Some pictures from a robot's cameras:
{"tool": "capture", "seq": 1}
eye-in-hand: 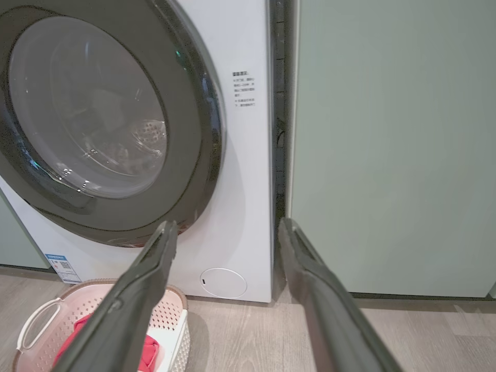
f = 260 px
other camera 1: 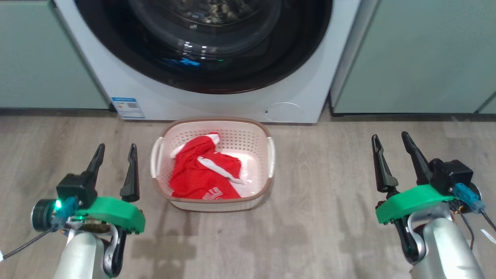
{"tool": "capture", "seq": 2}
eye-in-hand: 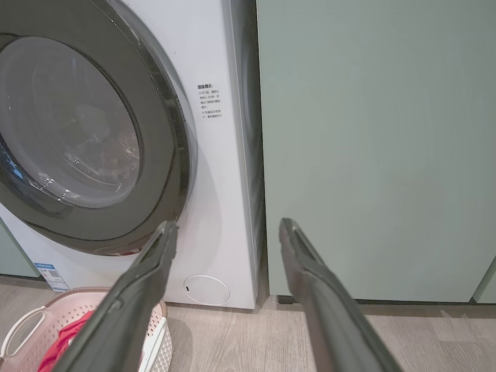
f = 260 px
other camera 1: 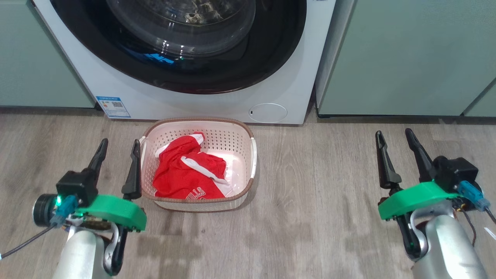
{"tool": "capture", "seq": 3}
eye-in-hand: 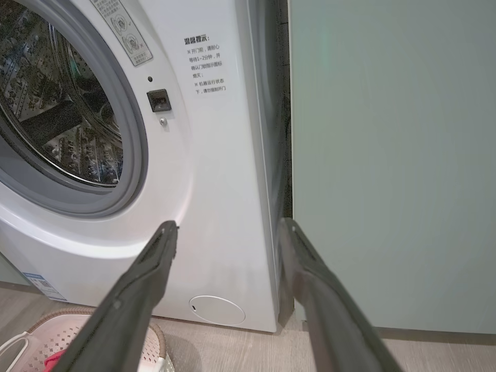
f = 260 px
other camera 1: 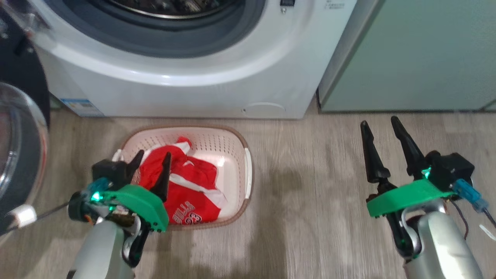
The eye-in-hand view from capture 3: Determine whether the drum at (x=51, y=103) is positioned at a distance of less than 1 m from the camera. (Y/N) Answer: Y
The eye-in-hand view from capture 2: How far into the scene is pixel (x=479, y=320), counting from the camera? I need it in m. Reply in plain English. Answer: From where the picture was taken, pixel (x=479, y=320) is about 0.589 m away.
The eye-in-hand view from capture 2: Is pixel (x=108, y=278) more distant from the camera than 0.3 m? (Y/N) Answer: Y
